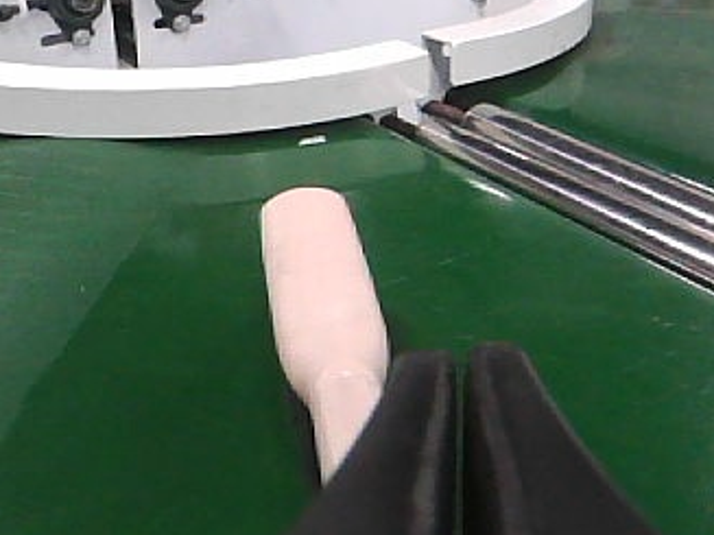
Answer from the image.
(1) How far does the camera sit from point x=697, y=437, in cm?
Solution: 40.5 cm.
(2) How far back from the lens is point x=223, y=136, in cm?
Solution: 68.2 cm.
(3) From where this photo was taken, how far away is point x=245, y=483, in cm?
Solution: 39.2 cm.
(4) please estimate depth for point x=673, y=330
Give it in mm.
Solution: 471 mm.
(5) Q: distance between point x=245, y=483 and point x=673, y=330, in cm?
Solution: 19.9 cm.
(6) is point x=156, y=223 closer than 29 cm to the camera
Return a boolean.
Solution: False
